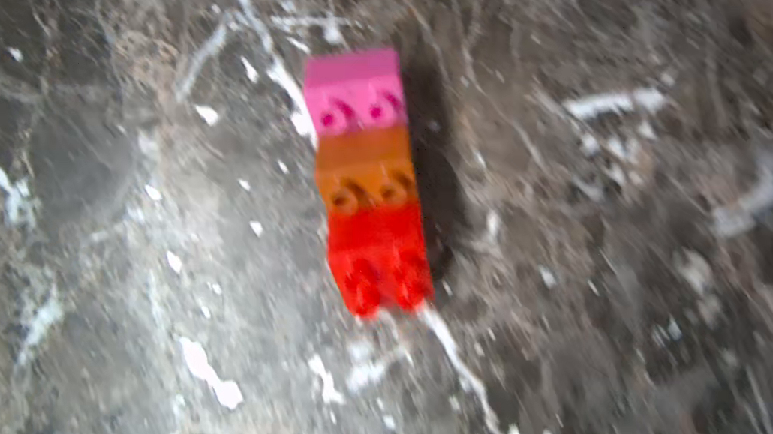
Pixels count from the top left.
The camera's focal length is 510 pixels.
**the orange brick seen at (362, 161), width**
~3.1 cm

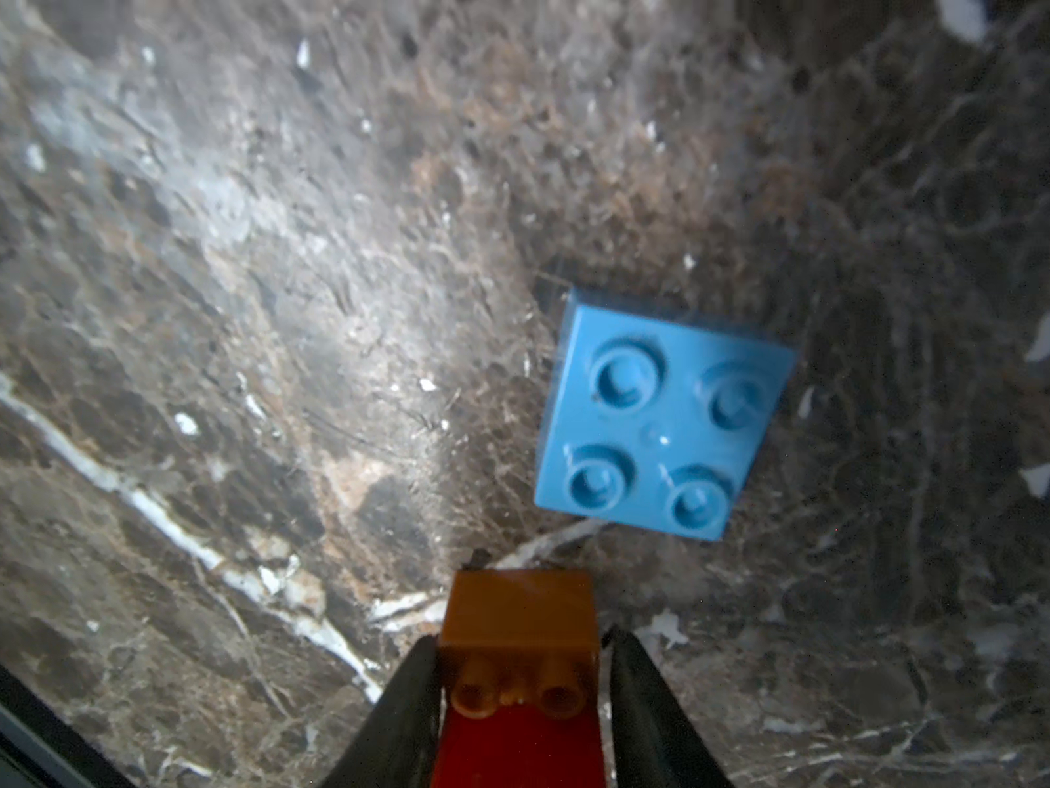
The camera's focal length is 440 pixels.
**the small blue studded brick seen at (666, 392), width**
~3.3 cm

